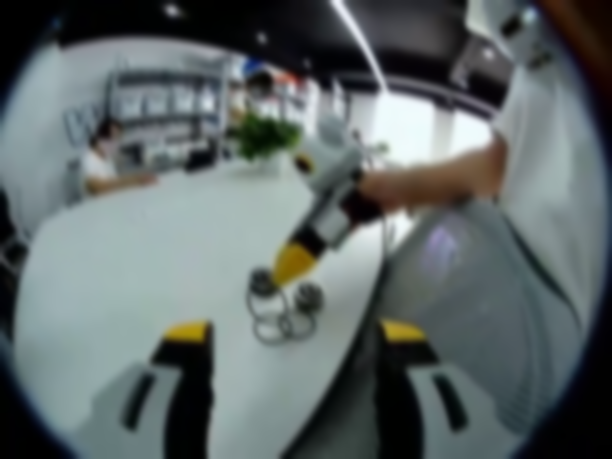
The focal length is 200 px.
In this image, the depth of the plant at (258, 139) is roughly 845 mm.
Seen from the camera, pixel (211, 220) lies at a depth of 454 mm.
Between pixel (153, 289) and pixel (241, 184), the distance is 586 mm.
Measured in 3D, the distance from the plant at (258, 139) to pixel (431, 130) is 5542 mm.
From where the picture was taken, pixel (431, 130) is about 4175 mm away.
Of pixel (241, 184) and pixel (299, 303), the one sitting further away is pixel (241, 184).
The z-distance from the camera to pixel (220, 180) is 798 mm.
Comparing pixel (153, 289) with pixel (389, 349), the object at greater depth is pixel (153, 289).
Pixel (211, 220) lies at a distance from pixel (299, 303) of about 321 mm.
